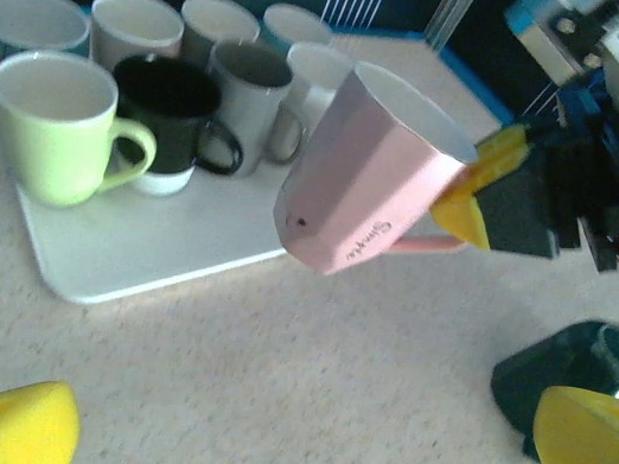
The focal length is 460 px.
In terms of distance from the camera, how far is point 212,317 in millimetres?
381

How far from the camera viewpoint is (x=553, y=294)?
0.564 m

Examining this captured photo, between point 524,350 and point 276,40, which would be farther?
point 276,40

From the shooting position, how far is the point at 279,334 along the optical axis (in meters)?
0.394

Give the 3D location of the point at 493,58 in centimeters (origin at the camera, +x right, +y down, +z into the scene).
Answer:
(34.7, -32.6, 87.8)

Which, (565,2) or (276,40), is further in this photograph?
(276,40)

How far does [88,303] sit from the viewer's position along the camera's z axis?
1.145 feet

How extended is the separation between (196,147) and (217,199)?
0.072 meters

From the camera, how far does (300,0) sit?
2.493ft

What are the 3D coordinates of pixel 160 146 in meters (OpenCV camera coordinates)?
(-0.122, -0.070, 0.377)

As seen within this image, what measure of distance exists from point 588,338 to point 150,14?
48.9 centimetres

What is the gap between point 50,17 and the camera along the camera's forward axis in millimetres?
393

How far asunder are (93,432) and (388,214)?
238 mm

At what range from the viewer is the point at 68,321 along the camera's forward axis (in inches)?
13.21

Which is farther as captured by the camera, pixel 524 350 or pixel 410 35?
pixel 410 35

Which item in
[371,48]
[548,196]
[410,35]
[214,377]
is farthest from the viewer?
[410,35]

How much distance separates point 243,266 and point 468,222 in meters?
0.229

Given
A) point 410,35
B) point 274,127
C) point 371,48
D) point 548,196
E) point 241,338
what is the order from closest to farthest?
point 548,196, point 241,338, point 274,127, point 371,48, point 410,35

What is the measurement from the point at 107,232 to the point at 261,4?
1.650ft

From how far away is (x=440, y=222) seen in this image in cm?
27.2

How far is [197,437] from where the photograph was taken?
0.319 metres

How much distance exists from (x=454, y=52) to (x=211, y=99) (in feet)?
2.313

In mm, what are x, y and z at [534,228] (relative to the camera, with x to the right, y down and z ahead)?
(116, -2, 240)
